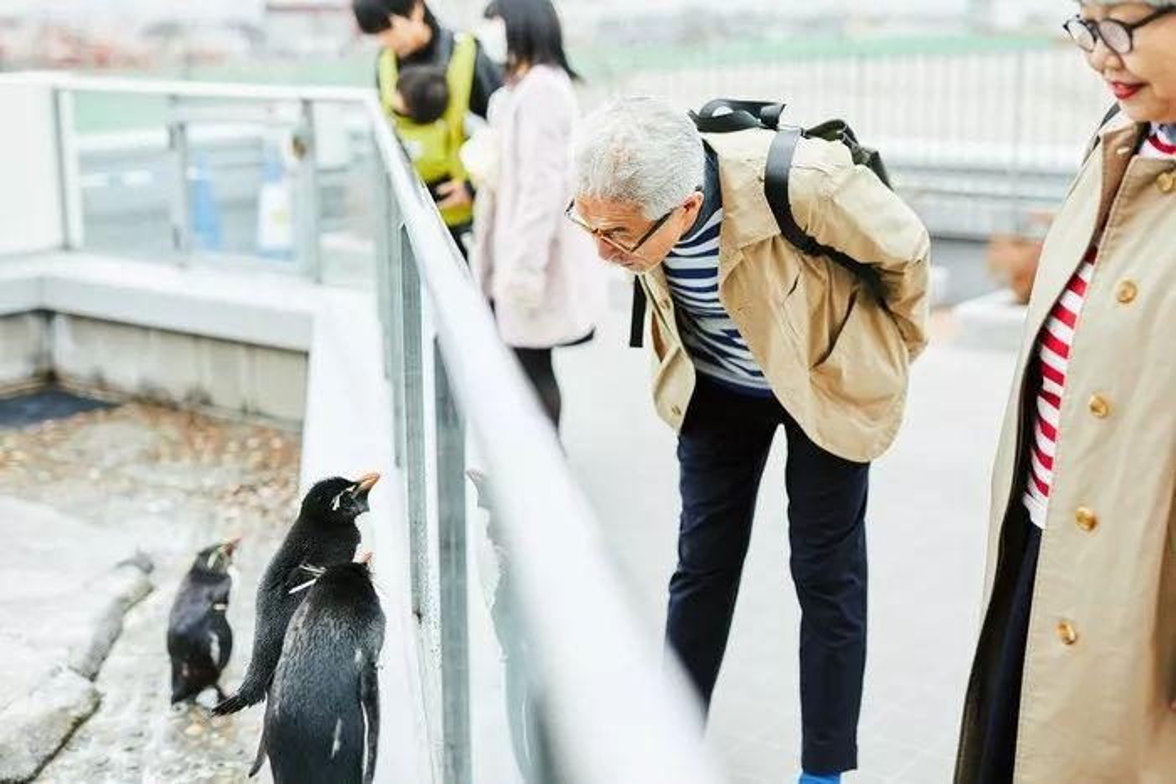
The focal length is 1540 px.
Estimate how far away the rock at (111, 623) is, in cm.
498.6
